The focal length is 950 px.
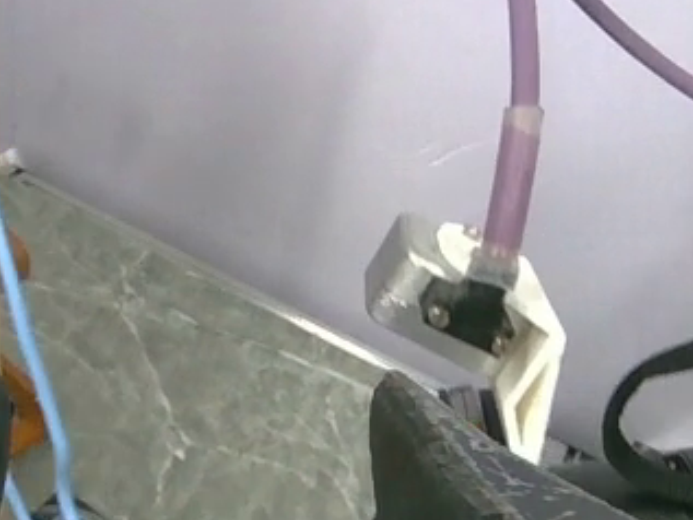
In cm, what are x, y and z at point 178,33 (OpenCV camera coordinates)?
(-15.6, -20.8, 85.8)

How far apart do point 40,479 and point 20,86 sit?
465 mm

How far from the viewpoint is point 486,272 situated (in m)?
0.247

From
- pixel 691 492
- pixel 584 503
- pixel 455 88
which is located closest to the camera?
pixel 584 503

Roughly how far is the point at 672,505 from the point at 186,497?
509 mm

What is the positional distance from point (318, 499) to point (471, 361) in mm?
517

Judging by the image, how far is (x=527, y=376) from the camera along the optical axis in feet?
0.836

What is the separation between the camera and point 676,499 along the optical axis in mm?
272

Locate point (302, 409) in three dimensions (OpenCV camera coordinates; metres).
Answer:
(-0.040, 0.130, 0.818)

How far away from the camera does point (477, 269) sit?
248 millimetres

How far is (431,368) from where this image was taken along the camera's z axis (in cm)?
90.5

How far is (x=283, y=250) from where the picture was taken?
3.075 feet

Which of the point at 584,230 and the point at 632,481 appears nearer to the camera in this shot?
the point at 632,481

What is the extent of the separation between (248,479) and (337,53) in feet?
1.183

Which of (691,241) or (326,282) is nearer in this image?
(691,241)

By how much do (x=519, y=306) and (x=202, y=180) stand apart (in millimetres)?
716

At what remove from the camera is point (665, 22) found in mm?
689

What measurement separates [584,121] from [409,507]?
0.666m

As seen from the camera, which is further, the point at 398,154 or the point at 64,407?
the point at 398,154

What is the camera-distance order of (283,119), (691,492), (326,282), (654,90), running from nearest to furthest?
(691,492), (654,90), (283,119), (326,282)

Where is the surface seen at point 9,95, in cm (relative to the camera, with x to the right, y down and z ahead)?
(-36.6, -17.9, 98.8)

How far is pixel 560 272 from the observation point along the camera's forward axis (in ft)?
2.699

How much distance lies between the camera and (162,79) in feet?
2.930
